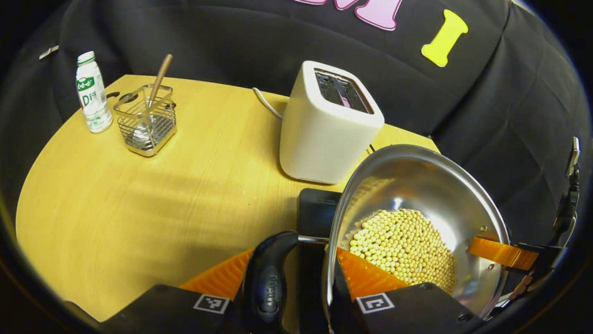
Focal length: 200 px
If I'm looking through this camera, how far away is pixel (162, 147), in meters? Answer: 0.312
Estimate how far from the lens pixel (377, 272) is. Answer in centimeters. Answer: 9.3
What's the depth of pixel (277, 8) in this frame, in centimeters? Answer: 39.4
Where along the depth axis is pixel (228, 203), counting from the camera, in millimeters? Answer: 285
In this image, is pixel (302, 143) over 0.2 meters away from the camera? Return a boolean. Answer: true
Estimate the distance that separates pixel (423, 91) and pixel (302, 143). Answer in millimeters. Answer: 652
